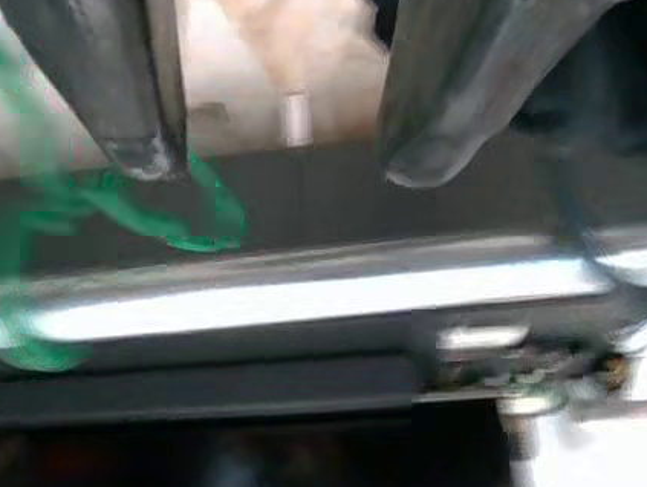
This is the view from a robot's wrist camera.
estimated 3D distance, the spot at (68, 65) to the spot at (144, 127) = 0.5in
camera-to-spot at (144, 127) distance = 3.0in
camera depth of the spot at (273, 14) = 41.3in
direct distance the spot at (263, 2)–the spot at (273, 14) = 1.2in
the spot at (263, 2) depth = 40.3in
the spot at (482, 45) vs the spot at (418, 156) nearer camera = The spot at (482, 45)
camera depth of the spot at (68, 65) = 2.6in
